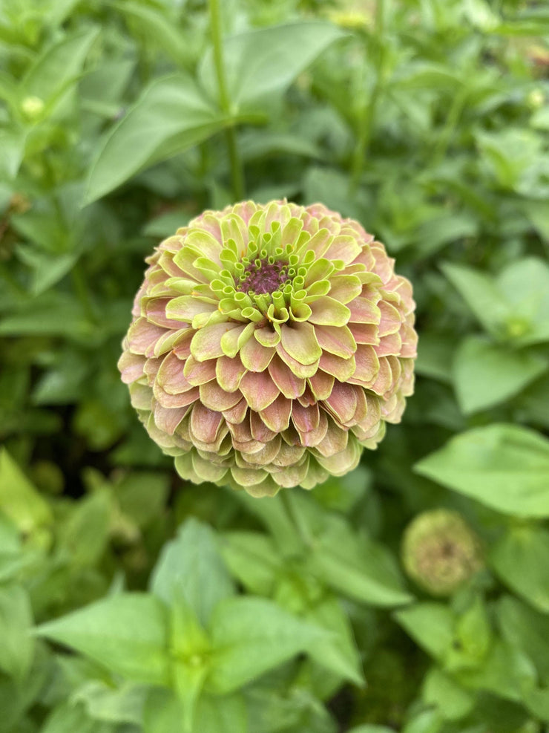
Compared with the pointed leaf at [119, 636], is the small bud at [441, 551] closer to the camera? No.
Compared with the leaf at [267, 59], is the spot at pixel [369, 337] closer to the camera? Yes.
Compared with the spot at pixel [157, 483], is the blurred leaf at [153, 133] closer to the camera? Yes.
